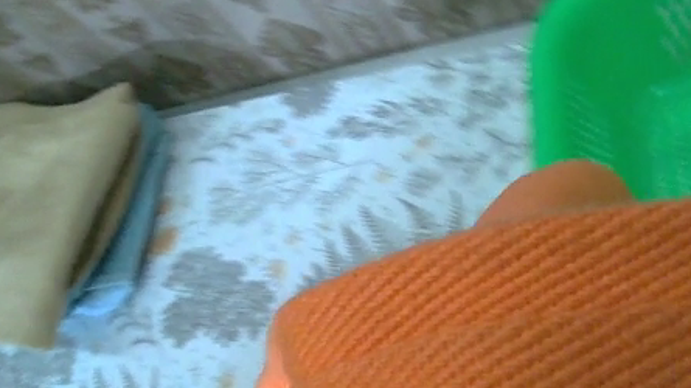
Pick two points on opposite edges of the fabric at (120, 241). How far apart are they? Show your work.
Actual size ≈ 19.3 cm
Endpoints: (93, 315), (162, 130)
Apparent size = √((162 - 93)² + (315 - 130)²) = 197 px
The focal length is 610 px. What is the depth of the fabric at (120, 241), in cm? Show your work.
Distance = focal length · actual size / apparent size = 610 · 19.3 / 197 = 59.8 cm
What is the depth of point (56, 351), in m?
0.587
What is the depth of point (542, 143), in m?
0.303
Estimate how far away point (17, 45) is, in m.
0.622
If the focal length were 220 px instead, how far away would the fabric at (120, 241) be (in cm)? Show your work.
Distance = focal length · actual size / apparent size = 220 · 19.3 / 197 = 21.6 cm
